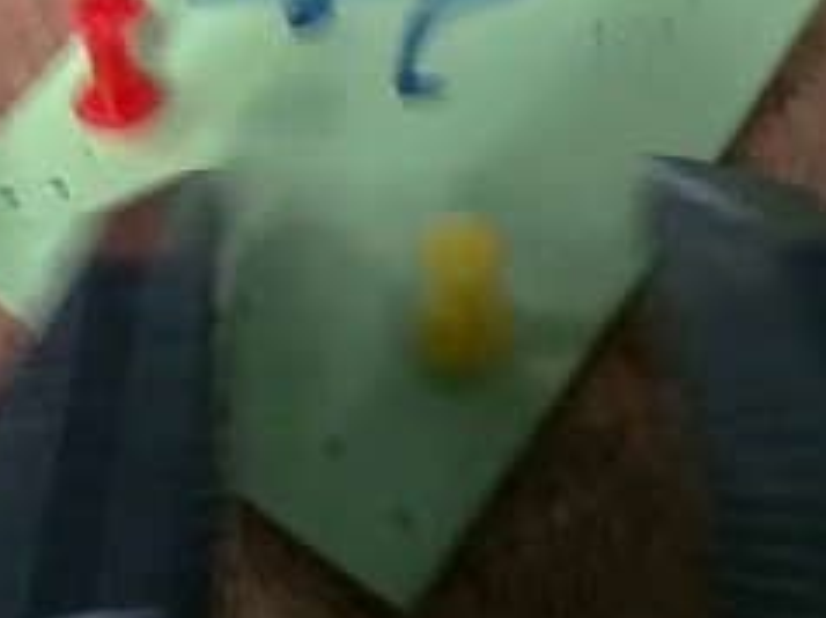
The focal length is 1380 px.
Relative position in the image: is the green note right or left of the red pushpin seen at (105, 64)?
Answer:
right
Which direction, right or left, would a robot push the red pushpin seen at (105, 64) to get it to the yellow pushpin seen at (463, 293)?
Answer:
right
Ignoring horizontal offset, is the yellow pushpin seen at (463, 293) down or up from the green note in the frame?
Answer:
down
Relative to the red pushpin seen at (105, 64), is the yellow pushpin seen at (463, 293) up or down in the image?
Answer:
down
